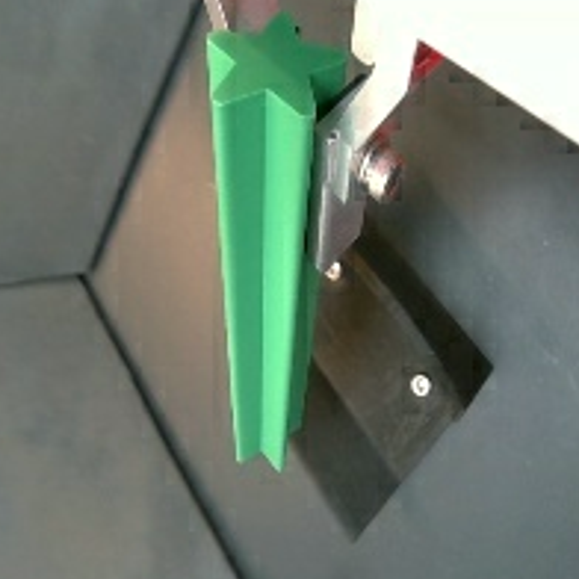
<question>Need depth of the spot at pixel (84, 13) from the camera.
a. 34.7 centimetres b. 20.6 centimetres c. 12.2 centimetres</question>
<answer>a.</answer>
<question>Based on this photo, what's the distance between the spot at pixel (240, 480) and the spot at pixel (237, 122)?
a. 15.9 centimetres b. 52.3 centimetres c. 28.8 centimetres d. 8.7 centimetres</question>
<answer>c.</answer>
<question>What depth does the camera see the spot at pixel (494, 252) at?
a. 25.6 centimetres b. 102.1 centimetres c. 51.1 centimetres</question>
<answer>a.</answer>
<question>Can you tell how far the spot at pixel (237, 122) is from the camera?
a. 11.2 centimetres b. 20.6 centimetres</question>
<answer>a.</answer>
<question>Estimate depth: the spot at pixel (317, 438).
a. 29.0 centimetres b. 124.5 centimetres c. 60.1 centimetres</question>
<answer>a.</answer>
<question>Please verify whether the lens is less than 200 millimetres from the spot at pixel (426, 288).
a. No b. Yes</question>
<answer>a.</answer>
